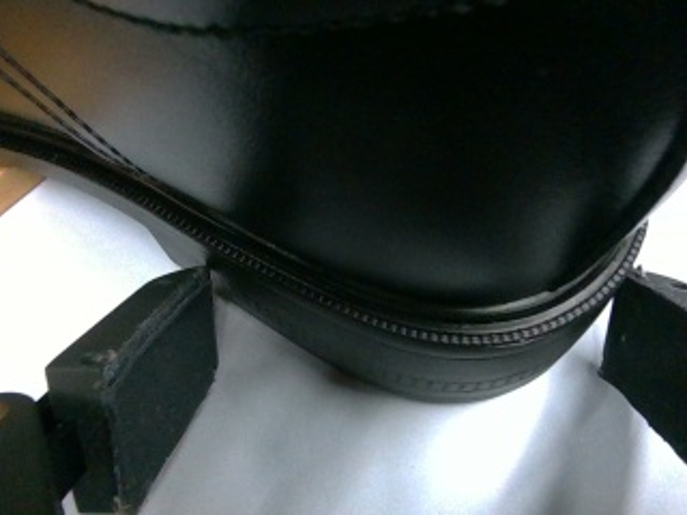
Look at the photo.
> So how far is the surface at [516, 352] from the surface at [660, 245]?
77 millimeters.
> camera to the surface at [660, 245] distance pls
119 millimeters.
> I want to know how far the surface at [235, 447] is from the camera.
102 millimeters.
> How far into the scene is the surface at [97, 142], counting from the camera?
82 millimeters.
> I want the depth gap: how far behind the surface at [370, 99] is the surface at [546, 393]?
58 millimeters.
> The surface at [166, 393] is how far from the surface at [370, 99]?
58 millimeters.
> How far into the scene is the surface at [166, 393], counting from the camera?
76 millimeters.
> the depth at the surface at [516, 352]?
72 millimeters.
